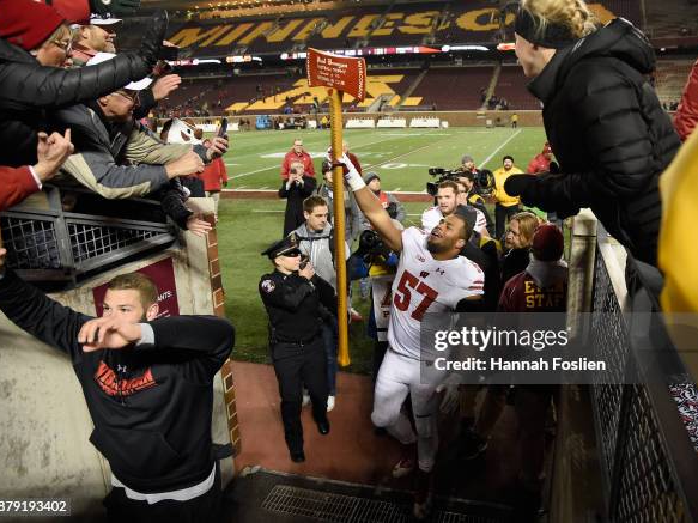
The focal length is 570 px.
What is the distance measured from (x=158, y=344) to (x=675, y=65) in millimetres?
52341

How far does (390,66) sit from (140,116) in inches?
2167

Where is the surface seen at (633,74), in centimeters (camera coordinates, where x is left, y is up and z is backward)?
(-102, 67, -202)

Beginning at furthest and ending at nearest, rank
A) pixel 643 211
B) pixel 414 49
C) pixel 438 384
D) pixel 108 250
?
1. pixel 414 49
2. pixel 438 384
3. pixel 108 250
4. pixel 643 211

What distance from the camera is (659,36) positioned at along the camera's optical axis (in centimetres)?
4707

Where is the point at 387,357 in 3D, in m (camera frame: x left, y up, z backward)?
(-0.30, -0.75, -4.40)

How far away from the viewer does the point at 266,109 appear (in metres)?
49.3

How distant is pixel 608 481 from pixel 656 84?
1851 inches

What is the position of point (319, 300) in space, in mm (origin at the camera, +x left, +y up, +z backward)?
(255, -337, -4831)

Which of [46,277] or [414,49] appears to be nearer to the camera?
[46,277]

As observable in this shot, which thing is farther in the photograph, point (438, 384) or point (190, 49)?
point (190, 49)

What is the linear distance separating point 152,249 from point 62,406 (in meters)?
1.11

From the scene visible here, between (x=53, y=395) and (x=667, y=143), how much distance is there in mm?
3321

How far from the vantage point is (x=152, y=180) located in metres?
3.12

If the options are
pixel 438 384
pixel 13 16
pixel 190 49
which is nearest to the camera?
pixel 13 16

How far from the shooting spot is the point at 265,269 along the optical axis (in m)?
9.87

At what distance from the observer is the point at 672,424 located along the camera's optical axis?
1404 millimetres

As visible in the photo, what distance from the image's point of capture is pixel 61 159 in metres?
2.55

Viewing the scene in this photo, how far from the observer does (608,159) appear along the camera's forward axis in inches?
76.3

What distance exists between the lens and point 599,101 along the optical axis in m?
1.95

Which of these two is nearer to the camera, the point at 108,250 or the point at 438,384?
the point at 108,250

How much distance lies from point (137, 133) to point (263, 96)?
171ft

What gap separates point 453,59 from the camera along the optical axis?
54.3 m
